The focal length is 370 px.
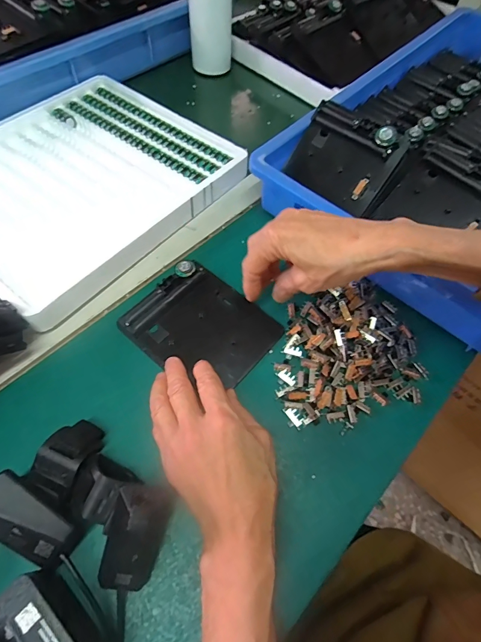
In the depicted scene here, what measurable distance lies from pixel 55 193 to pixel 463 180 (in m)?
0.471

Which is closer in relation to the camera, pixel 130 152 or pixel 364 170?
pixel 364 170

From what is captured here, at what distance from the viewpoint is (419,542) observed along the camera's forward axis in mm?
406

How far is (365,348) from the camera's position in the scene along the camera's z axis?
349 millimetres

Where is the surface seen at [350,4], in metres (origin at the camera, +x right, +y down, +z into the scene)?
(0.180, -0.520, 0.586)

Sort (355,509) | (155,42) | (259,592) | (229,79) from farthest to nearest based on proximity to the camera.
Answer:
(229,79) > (155,42) > (355,509) > (259,592)

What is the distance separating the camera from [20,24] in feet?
1.509

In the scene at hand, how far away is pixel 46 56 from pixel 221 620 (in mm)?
646

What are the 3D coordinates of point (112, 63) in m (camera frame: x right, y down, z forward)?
(-0.196, -0.395, 0.561)

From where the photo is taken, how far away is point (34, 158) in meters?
0.472

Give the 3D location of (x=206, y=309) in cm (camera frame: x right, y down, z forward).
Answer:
(-3.4, -1.2, 37.6)

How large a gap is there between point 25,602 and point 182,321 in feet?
0.751

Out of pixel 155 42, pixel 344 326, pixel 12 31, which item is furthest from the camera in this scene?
pixel 155 42

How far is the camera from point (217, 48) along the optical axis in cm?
58.9

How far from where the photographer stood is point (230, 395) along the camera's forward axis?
32.1 centimetres

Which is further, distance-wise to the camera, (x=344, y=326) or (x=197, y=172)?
(x=197, y=172)

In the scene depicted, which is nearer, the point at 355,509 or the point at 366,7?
the point at 355,509

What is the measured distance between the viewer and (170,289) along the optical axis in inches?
14.91

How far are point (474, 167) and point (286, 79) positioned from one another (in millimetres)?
346

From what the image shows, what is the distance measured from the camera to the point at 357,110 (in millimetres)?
481

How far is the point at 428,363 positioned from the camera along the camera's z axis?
1.157 feet

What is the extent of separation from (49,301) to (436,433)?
3.380ft

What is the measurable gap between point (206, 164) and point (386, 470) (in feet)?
1.291
